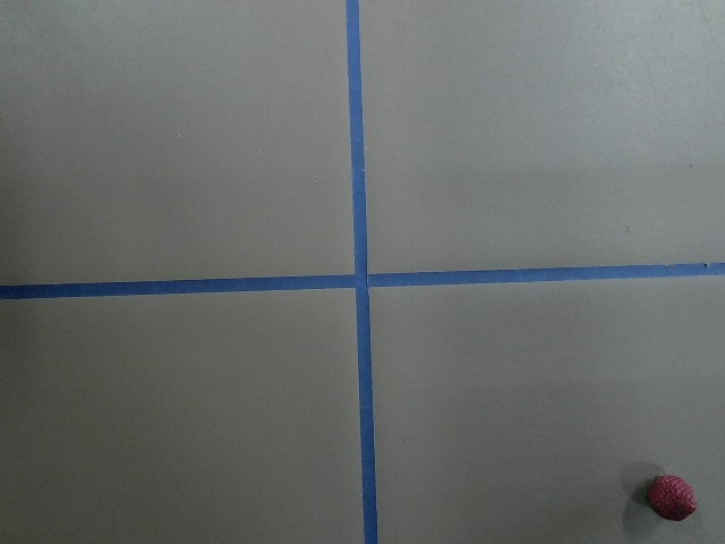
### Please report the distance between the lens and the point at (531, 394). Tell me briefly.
In camera coordinates, the point at (531, 394) has a depth of 39.4 cm.

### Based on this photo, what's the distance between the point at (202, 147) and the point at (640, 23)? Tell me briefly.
As the crow flies, the point at (202, 147) to the point at (640, 23) is 35.4 cm.

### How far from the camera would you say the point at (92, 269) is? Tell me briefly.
In this image, the depth of the point at (92, 269) is roughly 38.9 cm.

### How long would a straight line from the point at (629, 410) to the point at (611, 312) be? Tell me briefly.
Taking depth into account, the point at (629, 410) and the point at (611, 312) are 7.5 cm apart.

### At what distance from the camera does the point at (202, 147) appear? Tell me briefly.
The estimated depth of the point at (202, 147) from the camera is 39.6 cm.

